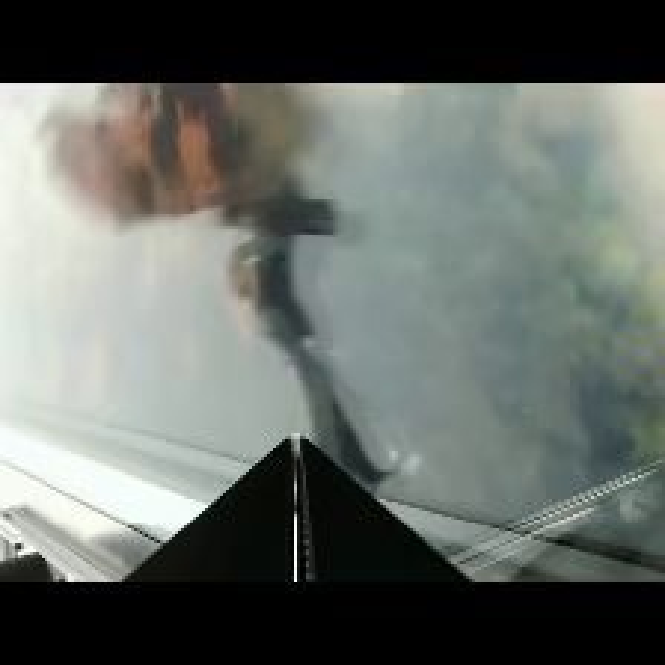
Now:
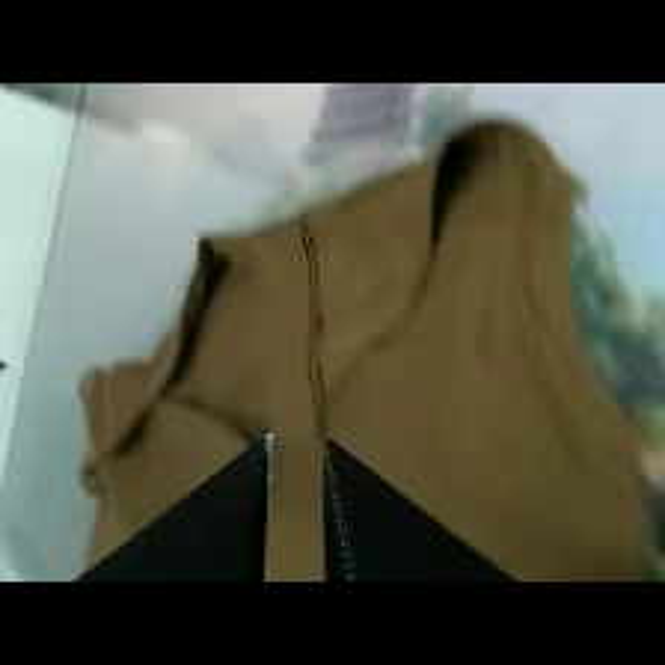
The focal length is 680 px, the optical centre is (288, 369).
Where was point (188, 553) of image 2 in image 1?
on the gripper
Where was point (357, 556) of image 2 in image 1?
on the gripper
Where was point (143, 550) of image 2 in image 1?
on the gripper
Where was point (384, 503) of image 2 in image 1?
on the gripper
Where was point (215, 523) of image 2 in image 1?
on the gripper
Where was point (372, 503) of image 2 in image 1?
on the gripper
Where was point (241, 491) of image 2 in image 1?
on the gripper
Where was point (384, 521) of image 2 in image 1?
on the gripper
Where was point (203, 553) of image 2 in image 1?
on the gripper
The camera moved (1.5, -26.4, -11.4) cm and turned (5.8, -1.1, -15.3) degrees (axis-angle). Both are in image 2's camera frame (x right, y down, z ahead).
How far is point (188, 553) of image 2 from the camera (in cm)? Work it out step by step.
Same point in image 1: it moves with the camera, so can't triangulate
Depth ~ 12.9 cm
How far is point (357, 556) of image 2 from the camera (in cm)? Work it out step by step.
Same point in image 1: it moves with the camera, so can't triangulate
Depth ~ 14.0 cm
